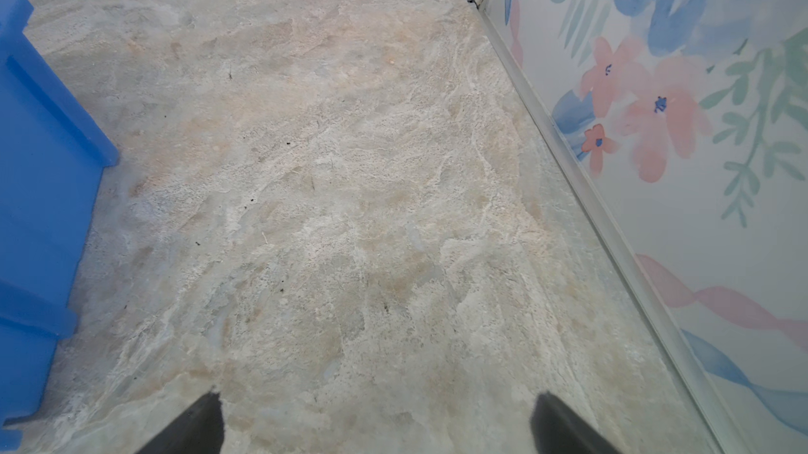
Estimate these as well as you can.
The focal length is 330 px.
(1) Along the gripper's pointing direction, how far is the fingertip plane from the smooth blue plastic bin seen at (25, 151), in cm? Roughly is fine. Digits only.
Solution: 14
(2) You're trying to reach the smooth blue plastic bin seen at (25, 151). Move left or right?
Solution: left
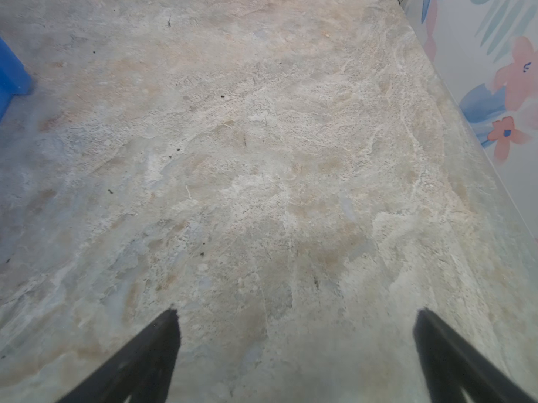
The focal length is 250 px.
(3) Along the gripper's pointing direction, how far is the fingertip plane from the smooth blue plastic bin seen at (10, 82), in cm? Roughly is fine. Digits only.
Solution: 13
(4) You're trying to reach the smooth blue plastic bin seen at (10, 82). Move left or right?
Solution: left
